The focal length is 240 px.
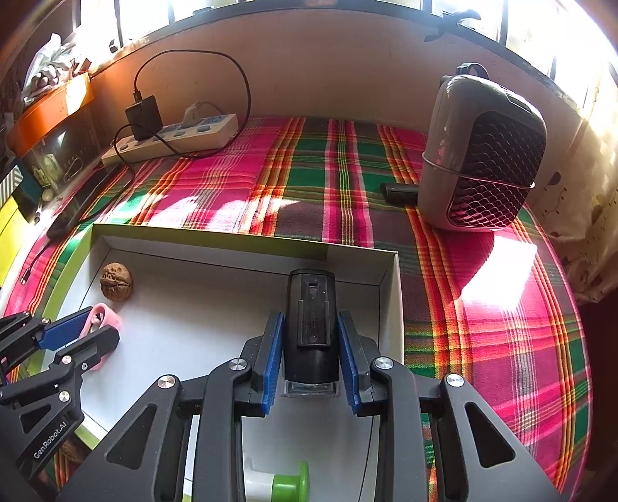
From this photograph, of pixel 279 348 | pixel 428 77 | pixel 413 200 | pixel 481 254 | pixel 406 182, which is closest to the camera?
pixel 279 348

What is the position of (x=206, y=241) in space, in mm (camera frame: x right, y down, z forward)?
(-62, -11, 137)

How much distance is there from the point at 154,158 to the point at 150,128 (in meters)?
0.06

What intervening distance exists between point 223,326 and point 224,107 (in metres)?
0.38

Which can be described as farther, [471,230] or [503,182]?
[471,230]

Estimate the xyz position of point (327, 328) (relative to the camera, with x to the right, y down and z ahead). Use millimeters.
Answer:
(9, 32, 107)

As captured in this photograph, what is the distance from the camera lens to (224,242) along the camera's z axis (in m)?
0.14

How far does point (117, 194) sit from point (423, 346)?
35.7cm

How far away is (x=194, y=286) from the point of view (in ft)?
0.48

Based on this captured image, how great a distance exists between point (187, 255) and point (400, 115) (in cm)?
36.6

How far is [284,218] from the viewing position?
18.6cm

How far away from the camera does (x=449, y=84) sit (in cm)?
10.6

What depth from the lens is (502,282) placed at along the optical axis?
150mm

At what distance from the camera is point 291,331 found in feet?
0.35

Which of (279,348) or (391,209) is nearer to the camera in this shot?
(279,348)

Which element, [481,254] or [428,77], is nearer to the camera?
[481,254]

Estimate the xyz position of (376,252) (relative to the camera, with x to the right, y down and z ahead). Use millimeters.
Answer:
(37, -4, 123)

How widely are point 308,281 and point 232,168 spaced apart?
180 millimetres

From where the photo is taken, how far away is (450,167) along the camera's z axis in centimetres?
13.2

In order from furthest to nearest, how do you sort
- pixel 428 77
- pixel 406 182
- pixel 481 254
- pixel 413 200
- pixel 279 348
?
pixel 428 77 → pixel 406 182 → pixel 413 200 → pixel 481 254 → pixel 279 348

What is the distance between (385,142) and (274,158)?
15.6 centimetres

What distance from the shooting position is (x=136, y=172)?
262 mm

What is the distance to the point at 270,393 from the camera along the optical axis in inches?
2.83
